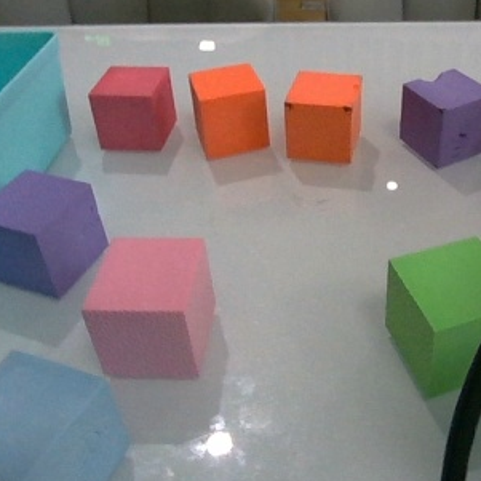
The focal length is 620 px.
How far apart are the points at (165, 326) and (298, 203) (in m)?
0.206
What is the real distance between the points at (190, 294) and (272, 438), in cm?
9.5
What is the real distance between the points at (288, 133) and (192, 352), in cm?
24.4
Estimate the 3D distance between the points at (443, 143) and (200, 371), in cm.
29.2
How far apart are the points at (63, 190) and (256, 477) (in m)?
0.235
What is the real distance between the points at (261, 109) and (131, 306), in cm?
26.0
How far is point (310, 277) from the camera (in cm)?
47.7
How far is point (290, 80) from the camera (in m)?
0.567
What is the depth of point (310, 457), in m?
0.347
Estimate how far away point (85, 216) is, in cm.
44.8
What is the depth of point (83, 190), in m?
0.442
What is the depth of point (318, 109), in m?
0.545
